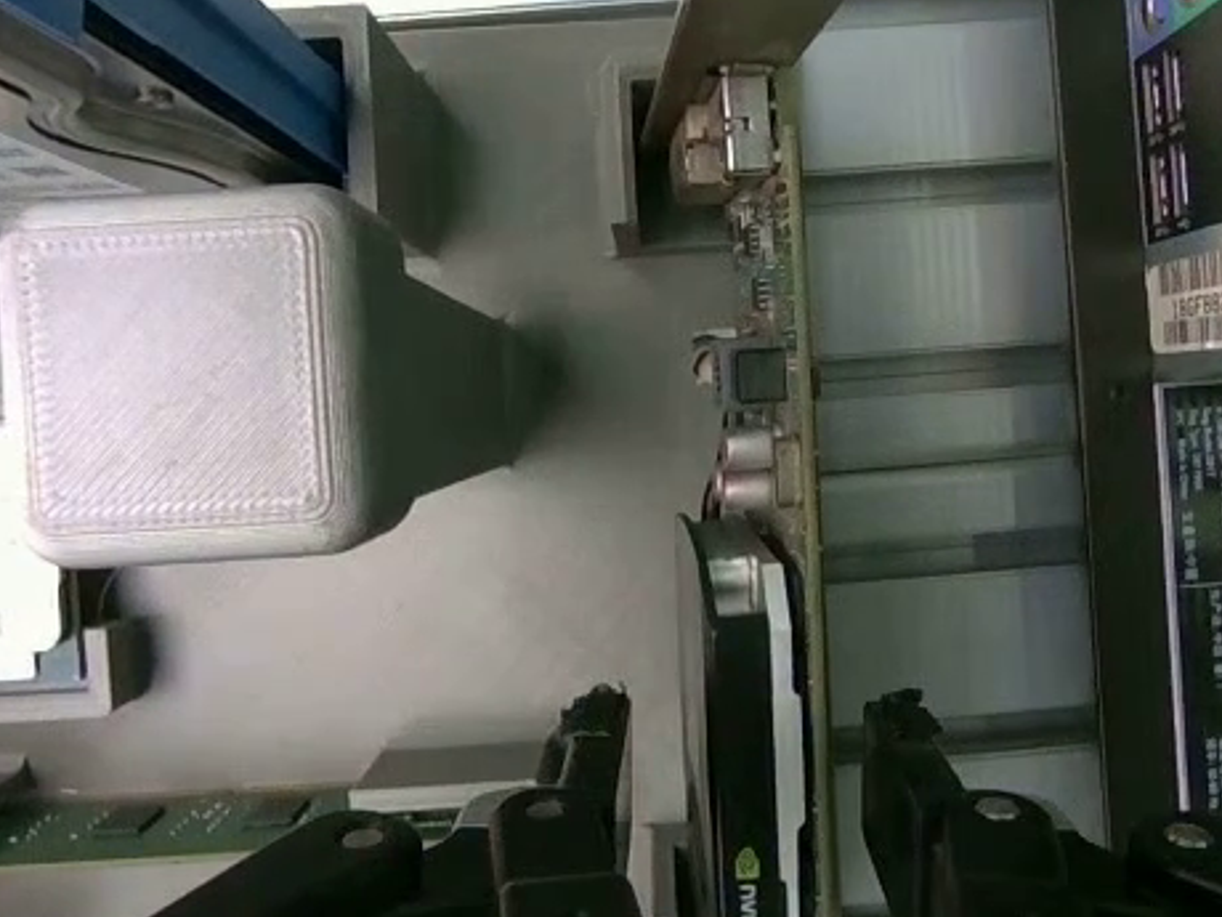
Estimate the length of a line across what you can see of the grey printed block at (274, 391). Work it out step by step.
Physical size: about 2.7 cm
Endpoints: (260, 193), (286, 556)
Apparent size = sqrt((286 - 260)^2 + (556 - 193)^2) = 364 px
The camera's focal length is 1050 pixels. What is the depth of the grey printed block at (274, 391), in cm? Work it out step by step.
Depth = focal length * physical size / apparent size = 1050 * 2.7 / 364 = 7.8 cm
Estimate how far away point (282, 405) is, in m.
0.078
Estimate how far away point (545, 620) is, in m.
0.220
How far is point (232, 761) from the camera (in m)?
0.218
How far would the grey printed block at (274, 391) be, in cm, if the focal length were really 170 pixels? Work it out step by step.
Depth = focal length * physical size / apparent size = 170 * 2.7 / 364 = 1.3 cm
